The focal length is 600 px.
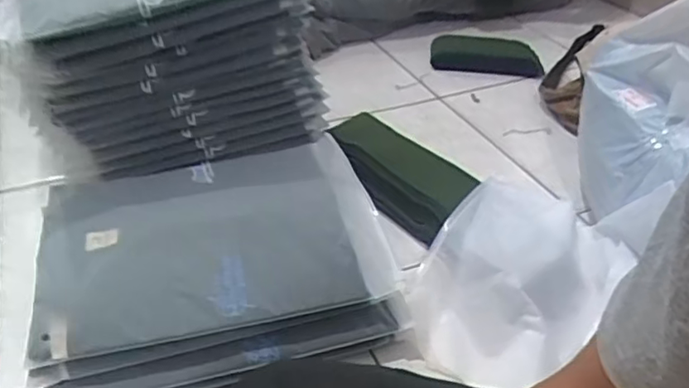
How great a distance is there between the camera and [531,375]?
26.67 inches

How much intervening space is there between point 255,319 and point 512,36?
1.043 m

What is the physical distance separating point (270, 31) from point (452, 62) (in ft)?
1.883

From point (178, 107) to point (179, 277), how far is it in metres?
0.296

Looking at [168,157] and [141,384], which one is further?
[168,157]

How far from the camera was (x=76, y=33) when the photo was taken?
0.734 metres

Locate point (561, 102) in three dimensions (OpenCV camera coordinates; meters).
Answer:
(0.391, -0.164, 1.084)

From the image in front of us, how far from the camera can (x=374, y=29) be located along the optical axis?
1.399 metres

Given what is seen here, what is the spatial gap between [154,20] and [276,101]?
8.70 inches

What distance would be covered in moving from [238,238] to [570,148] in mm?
658

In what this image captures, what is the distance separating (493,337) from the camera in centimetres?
69.6

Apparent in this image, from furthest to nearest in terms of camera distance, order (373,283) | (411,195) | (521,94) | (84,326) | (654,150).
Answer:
(521,94), (411,195), (654,150), (373,283), (84,326)

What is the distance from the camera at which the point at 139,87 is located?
817 mm

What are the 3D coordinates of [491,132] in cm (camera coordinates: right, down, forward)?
(27.6, -11.6, 113.2)

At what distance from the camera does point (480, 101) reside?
1.206 meters

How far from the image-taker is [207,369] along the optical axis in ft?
2.102

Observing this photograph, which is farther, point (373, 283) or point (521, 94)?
point (521, 94)

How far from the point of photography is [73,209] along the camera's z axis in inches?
28.33

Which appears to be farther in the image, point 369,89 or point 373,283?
point 369,89

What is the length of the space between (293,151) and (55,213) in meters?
0.315

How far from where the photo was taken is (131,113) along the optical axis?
0.844 metres

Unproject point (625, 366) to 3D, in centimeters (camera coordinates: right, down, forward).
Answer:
(15.7, 9.7, 33.7)

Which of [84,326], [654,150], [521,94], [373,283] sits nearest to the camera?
[84,326]
